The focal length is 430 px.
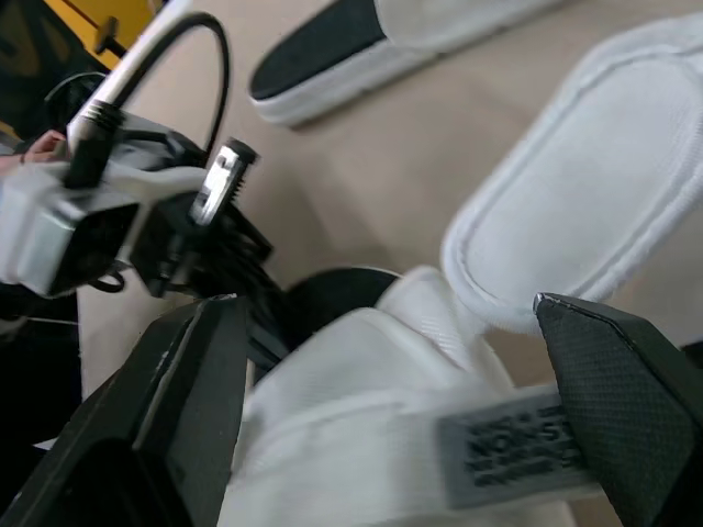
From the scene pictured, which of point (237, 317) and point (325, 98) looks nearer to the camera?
point (237, 317)

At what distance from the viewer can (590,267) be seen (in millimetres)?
105

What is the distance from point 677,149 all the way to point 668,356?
2.44 inches

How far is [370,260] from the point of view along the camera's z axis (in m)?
0.227

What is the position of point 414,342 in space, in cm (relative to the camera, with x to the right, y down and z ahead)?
(2.0, 2.4, 13.7)

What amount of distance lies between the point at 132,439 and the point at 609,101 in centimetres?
13.8

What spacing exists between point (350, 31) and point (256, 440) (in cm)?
24.2

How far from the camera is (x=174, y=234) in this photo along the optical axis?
19.0 centimetres

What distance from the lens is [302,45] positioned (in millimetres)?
299

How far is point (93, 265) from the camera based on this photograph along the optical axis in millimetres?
178

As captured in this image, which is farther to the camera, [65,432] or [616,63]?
[616,63]

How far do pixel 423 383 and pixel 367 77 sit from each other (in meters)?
0.213

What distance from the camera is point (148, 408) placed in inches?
2.25

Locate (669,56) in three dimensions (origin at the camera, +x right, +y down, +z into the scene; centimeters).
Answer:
(8.4, -5.6, 11.3)

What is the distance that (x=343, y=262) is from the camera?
0.767 feet

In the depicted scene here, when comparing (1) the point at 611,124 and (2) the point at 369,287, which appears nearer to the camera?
(1) the point at 611,124

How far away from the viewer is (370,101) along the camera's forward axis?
0.928 ft

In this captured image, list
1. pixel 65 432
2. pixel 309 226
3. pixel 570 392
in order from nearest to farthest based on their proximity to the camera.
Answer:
pixel 65 432 < pixel 570 392 < pixel 309 226

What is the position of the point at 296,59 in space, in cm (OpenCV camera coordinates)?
(-3.9, -14.2, 29.3)

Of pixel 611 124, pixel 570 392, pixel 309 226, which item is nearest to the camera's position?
pixel 570 392

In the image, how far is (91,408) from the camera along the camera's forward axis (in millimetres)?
59

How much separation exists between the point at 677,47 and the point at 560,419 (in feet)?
0.336

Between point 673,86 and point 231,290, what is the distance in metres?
0.178
